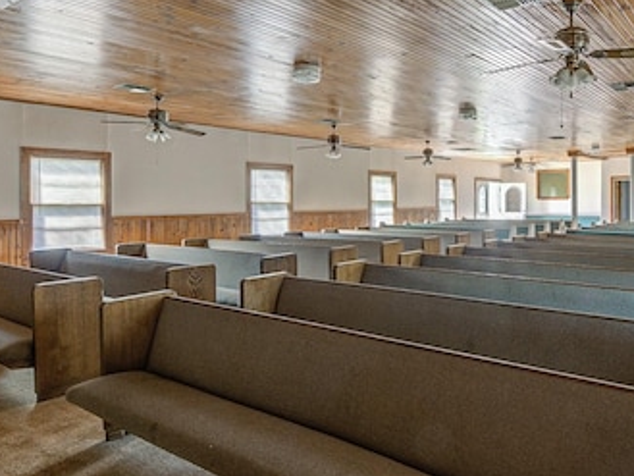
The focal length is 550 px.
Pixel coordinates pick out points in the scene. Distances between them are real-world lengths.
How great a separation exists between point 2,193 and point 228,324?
18.2ft

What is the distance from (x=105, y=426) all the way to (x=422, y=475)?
6.75 ft

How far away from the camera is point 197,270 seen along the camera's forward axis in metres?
4.43

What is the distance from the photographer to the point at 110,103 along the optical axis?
7156 millimetres

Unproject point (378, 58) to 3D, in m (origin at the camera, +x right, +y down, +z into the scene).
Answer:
(0.52, -1.47, 4.46)

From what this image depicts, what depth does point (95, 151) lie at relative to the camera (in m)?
7.79

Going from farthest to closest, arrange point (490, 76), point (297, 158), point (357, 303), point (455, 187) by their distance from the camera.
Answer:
point (455, 187), point (297, 158), point (490, 76), point (357, 303)

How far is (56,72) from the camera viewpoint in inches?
216

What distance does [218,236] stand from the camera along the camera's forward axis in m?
9.15

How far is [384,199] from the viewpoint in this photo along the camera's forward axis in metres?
11.8

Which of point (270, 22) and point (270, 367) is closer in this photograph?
point (270, 367)

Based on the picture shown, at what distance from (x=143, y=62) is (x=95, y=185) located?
327cm

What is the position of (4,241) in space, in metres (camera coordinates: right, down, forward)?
(-3.42, 0.01, 7.20)

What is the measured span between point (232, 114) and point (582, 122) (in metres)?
4.91

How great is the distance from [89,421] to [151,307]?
87cm

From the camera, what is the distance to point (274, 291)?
3482 millimetres

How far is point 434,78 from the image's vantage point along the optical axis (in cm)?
499

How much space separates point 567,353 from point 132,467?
2.06m

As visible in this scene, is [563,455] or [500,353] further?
[500,353]

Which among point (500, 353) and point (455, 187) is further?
point (455, 187)

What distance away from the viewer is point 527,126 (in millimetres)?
7698

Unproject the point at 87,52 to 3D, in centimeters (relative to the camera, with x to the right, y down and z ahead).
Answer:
(-174, -147, 476)

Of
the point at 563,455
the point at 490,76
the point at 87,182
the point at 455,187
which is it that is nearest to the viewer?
the point at 563,455
